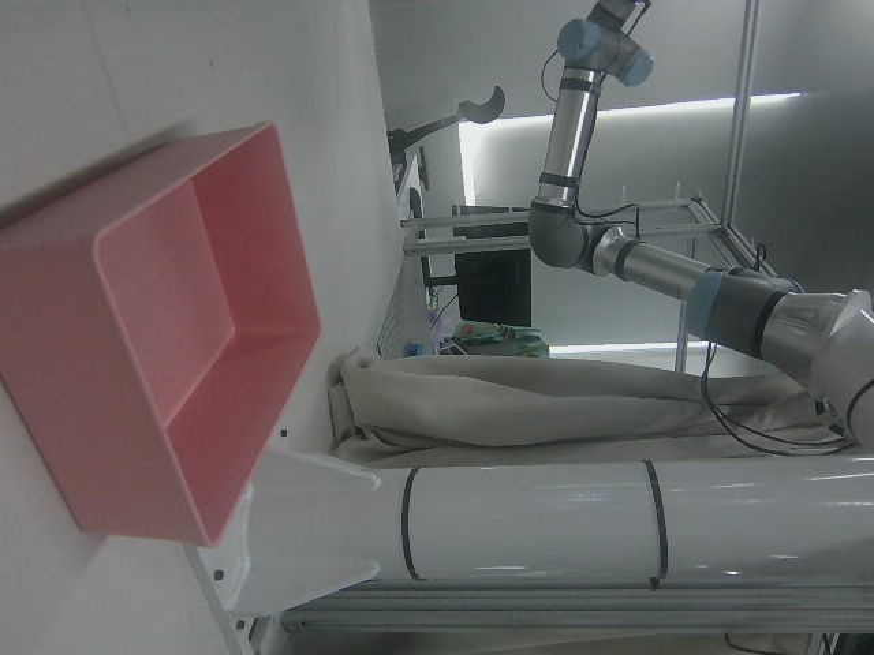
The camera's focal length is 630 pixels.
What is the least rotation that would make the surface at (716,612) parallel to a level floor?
86°
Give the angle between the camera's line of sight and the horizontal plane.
7°
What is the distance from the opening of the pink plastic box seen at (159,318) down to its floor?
97 mm
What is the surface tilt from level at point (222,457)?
89°
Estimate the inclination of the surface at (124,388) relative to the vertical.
2°
